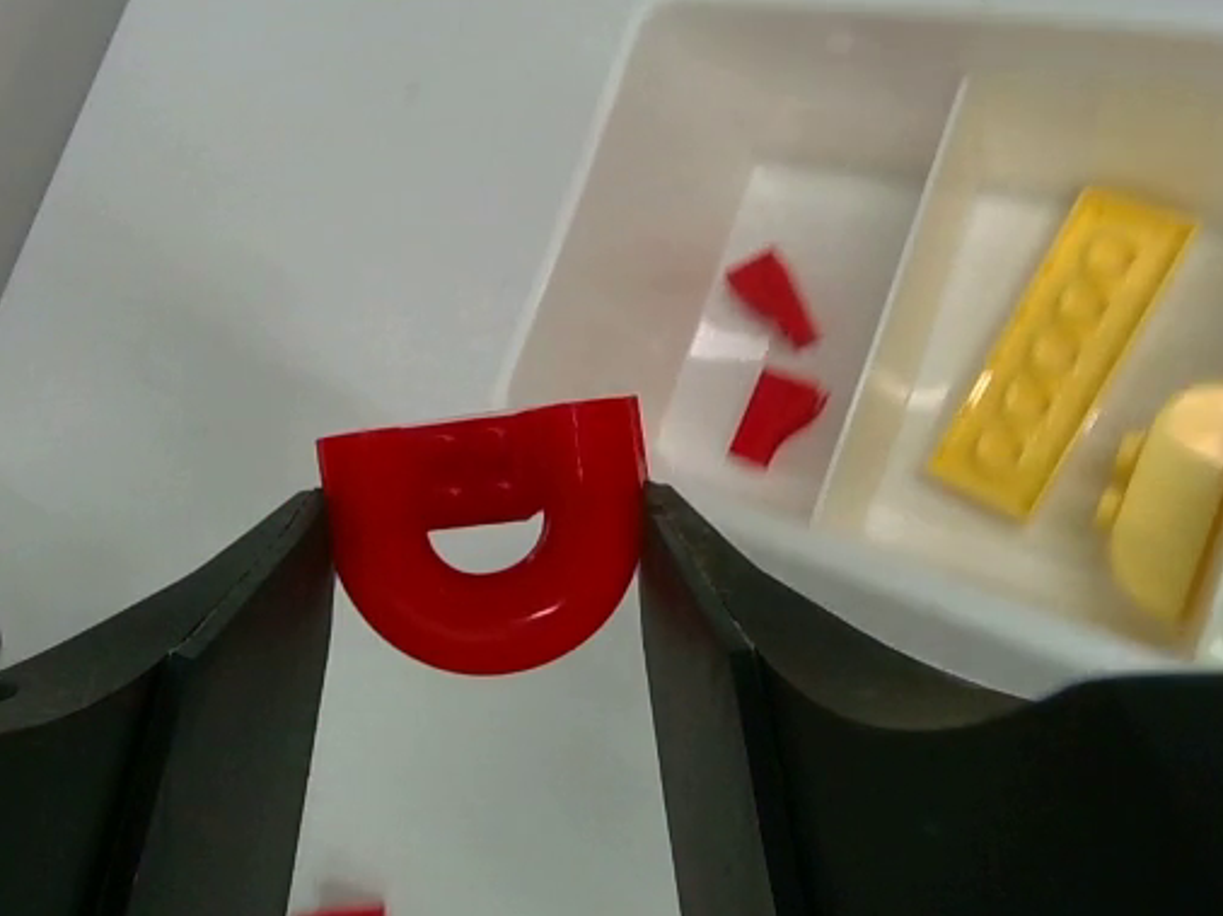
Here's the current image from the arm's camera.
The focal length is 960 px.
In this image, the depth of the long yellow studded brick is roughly 0.272 metres.
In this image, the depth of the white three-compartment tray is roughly 0.295 metres.
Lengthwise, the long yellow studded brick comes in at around 0.096 metres.
